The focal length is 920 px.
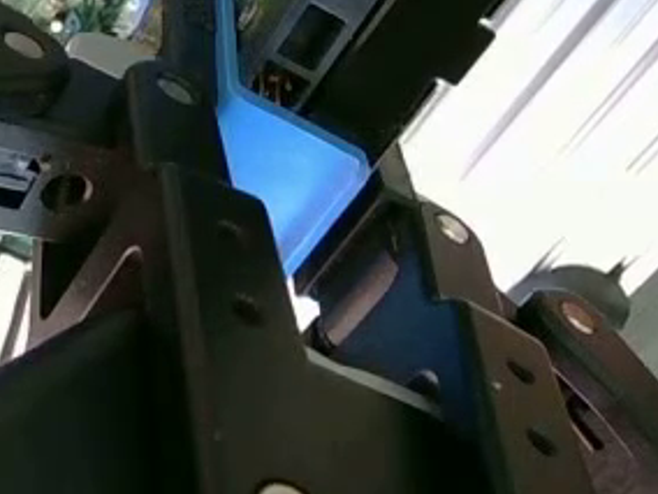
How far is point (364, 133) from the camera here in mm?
137

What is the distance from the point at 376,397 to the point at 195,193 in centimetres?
2.7

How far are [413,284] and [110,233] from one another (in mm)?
41

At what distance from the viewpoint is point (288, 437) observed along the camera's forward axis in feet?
0.241

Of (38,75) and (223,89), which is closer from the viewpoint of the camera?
(38,75)

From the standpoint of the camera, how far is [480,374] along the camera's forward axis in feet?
0.317

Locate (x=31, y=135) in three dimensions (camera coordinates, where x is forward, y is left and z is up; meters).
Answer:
(0.098, 0.033, 0.012)

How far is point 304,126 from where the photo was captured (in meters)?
0.127

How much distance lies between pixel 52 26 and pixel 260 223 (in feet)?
1.137

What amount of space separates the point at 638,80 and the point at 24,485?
469 millimetres

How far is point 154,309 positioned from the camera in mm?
82

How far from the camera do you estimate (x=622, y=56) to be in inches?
18.77

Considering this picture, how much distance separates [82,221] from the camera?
0.349 ft

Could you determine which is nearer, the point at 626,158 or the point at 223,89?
the point at 223,89

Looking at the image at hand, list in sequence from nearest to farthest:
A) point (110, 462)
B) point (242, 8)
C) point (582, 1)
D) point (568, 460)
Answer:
point (110, 462), point (568, 460), point (242, 8), point (582, 1)

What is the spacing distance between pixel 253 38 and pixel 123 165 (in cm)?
4.5

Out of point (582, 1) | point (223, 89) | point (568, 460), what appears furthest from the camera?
point (582, 1)

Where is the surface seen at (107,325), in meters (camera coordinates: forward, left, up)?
(0.081, 0.020, -0.007)

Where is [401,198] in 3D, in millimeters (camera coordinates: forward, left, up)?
(132, -10, 7)

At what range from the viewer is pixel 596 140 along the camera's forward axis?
50.5 cm

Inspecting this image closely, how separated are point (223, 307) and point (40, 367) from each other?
0.017 metres

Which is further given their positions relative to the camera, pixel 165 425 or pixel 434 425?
pixel 434 425

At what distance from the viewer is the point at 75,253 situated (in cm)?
10.7
